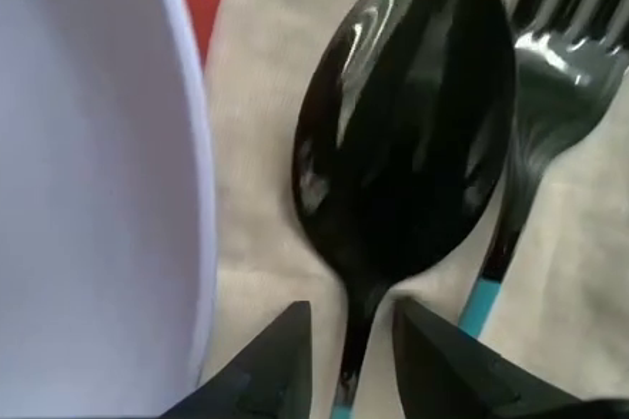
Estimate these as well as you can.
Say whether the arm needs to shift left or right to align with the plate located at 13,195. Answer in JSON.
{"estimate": "left"}
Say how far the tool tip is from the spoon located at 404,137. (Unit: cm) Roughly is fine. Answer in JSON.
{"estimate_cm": 4}
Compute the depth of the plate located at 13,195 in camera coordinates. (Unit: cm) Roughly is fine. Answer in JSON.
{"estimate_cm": 11}
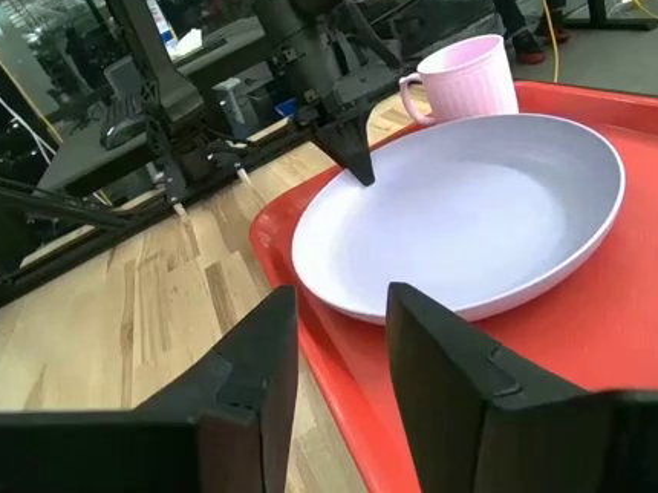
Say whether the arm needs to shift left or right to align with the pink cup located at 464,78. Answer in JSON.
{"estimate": "right"}
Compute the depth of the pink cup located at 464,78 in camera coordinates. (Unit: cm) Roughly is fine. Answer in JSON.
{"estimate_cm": 48}
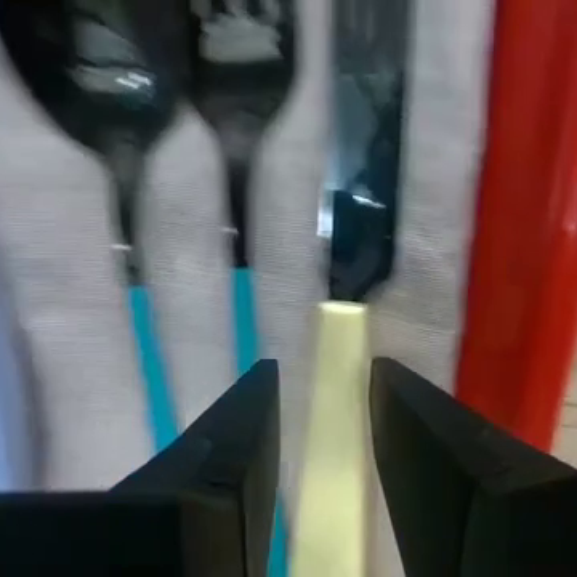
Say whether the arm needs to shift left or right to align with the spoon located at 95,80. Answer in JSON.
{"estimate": "left"}
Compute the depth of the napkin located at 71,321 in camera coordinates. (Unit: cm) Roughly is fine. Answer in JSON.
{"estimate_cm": 14}
